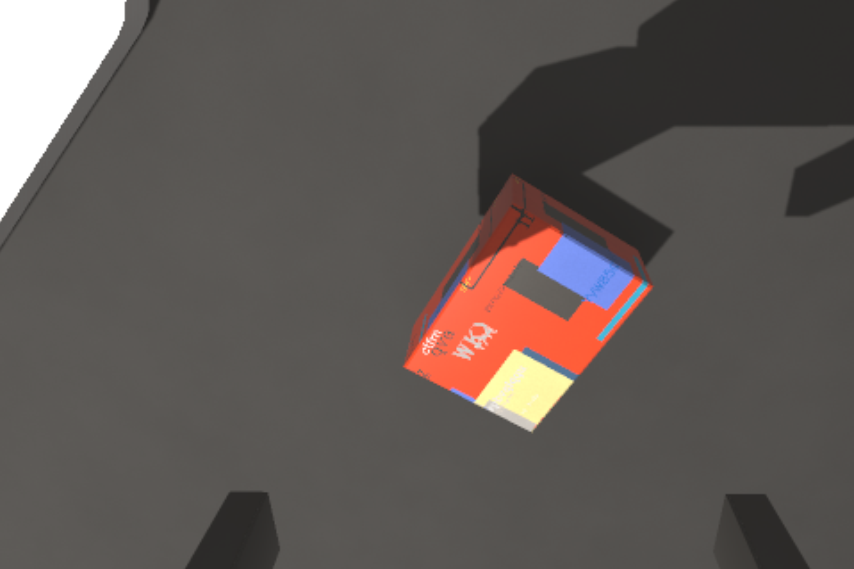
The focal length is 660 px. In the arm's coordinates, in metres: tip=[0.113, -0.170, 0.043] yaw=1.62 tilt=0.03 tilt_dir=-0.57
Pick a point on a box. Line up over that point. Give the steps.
Box: pixel (526, 305)
Where the gripper would land: (498, 308)
Offset right in the image ~ 0.009 m
Offset up in the image ~ 0.002 m
Image right, in the arm's axes = (cos(yaw), sin(yaw)) = (cos(1.62), sin(1.62)) = (-0.049, 0.999)
Image up, in the arm's axes = (-sin(yaw), cos(yaw)) = (-0.999, -0.049)
Move = offset right * image right + offset up * image up = 0.009 * (-0.049, 0.999) + 0.002 * (-0.999, -0.049) = (-0.002, 0.009) m
New position = tip + move = (0.113, -0.170) + (-0.002, 0.009) = (0.111, -0.161) m
Length of the move = sqrt((-0.002)**2 + 0.009**2) = 0.009 m
Lined up before moving (within 0.02 m)? 0.009 < 0.02, so yes
